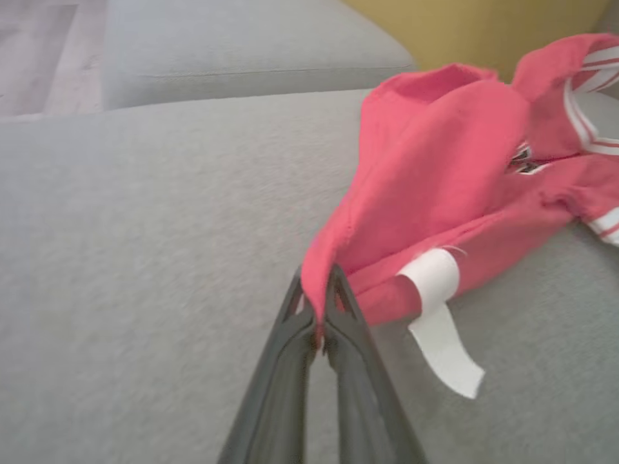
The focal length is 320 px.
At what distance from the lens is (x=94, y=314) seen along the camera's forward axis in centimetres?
15.8

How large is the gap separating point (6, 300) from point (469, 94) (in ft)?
0.866

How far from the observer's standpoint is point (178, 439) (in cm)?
12.8

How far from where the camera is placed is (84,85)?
1112mm

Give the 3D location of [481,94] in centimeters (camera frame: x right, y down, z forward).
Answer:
(9.2, -7.4, 16.6)

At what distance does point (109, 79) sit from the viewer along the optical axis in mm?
471

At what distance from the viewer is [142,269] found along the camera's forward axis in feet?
0.584

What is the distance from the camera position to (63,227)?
7.67 inches

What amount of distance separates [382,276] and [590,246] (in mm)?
208

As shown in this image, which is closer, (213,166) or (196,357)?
(196,357)

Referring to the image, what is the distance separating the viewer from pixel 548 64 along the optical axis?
0.829 feet

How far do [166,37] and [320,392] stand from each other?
1.851 ft

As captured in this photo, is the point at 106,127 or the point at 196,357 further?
the point at 106,127

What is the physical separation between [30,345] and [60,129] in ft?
0.693

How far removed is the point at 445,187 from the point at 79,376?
0.644 feet

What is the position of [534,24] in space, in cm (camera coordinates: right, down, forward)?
(39.6, -36.6, 53.7)

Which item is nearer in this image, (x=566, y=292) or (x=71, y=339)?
(x=71, y=339)

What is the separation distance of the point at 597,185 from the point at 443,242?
0.699 feet

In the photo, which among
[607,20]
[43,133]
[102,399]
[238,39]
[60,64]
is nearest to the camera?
[102,399]

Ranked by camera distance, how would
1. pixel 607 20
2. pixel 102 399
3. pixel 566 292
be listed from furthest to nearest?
pixel 607 20
pixel 566 292
pixel 102 399

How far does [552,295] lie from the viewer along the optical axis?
19.4 centimetres

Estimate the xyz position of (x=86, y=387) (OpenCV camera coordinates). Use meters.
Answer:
(-0.099, 0.069, 0.136)

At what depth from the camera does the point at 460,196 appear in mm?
161
